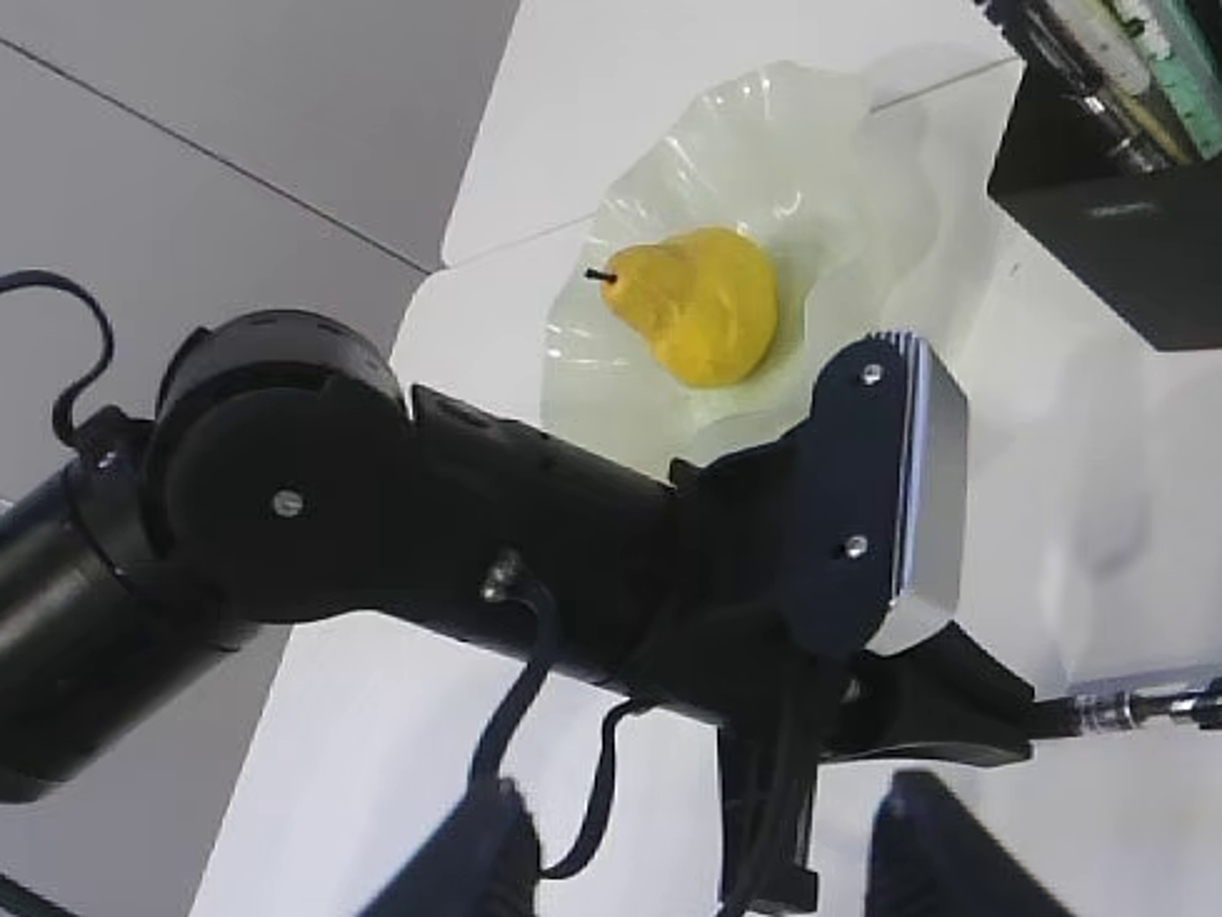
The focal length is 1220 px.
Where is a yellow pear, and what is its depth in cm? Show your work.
Location: (690, 303)
Edge pixels: (653, 242), (763, 362)
Span in the image = sqrt((763 - 653)**2 + (362 - 242)**2) = 163 px
Real span ~ 7.4 cm
Depth = focal length * real span / span in the image = 1220 * 7.4 / 163 = 55.4 cm
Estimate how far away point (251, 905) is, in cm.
79.5
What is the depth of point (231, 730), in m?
1.323
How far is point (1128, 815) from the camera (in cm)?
37.3
